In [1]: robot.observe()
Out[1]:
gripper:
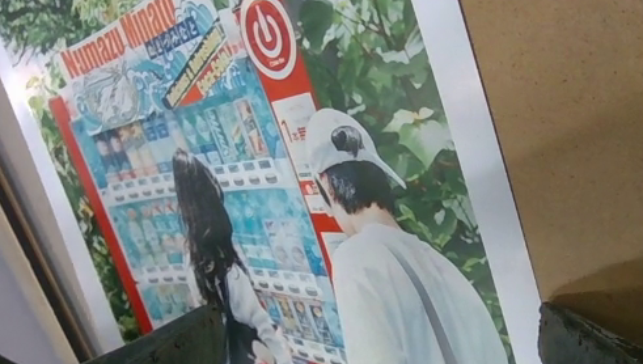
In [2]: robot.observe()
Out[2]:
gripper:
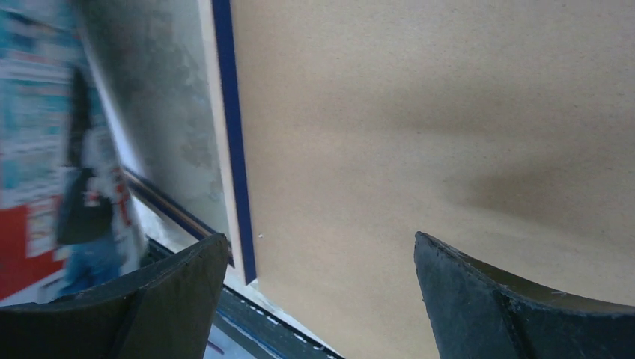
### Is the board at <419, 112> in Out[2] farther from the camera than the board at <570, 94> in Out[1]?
yes

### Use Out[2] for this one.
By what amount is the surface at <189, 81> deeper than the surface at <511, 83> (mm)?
151

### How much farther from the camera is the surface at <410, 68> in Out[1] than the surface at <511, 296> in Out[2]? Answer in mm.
76

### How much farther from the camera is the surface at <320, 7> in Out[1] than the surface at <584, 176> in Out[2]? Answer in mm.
40

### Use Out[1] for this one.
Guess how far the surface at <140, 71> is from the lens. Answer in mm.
261

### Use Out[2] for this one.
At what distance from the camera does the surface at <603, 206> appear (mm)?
126

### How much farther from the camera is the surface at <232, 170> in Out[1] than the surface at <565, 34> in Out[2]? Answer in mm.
127

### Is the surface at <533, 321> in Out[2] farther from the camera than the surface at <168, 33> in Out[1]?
no

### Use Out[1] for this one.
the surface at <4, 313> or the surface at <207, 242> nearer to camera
surface at <207, 242>

